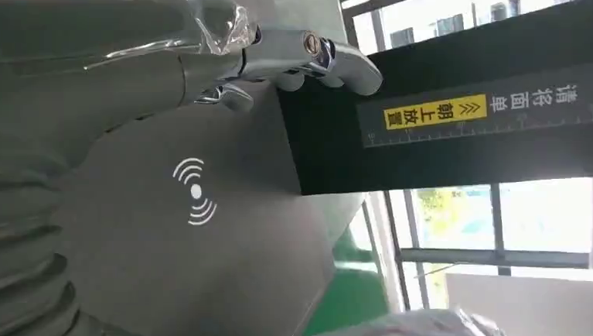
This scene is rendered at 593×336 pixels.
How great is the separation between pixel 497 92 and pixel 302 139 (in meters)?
0.212

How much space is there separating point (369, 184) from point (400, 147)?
58 millimetres

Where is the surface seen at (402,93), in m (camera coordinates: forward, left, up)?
(0.334, -0.107, 0.075)

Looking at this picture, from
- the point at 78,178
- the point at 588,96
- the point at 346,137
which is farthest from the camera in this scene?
the point at 346,137

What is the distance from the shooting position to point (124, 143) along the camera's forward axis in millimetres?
212

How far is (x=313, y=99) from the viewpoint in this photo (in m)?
0.384

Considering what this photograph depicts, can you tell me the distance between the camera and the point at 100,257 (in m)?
0.190

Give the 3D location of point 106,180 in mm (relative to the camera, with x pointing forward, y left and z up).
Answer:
(197, 114, -8)

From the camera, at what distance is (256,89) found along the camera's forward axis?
1.253 ft

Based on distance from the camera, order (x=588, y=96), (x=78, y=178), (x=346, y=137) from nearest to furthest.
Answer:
(x=78, y=178)
(x=588, y=96)
(x=346, y=137)

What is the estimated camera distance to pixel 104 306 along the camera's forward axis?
0.621 feet

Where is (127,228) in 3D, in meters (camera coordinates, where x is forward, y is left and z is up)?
(0.209, 0.107, -0.038)

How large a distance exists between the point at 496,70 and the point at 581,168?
11.6 cm

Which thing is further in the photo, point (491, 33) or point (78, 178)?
point (491, 33)

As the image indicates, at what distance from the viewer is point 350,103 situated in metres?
0.362

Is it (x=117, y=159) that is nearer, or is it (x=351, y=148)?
(x=117, y=159)

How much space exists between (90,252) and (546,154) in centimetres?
36.7

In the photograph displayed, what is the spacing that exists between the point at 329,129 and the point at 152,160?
8.31 inches

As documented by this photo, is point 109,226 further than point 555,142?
No

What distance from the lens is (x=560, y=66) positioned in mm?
276

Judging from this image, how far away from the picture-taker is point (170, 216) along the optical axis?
0.244 m

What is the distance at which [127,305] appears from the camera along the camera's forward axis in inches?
7.98

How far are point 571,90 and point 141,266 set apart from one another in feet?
1.198
